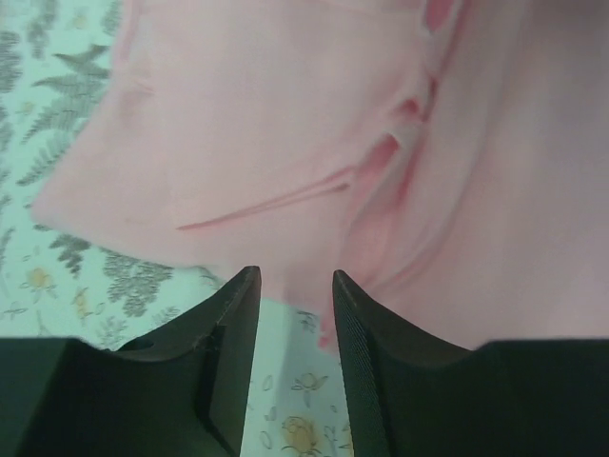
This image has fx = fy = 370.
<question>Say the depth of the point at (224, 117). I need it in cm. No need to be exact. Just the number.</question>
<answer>21</answer>
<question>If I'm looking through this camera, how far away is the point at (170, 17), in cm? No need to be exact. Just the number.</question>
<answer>23</answer>
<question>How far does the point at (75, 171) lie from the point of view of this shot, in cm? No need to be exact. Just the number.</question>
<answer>23</answer>
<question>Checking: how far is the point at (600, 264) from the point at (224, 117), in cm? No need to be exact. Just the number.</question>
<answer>19</answer>
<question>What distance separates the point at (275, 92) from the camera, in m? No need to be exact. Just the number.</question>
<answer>0.20</answer>
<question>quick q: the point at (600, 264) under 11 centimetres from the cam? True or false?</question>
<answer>False.</answer>
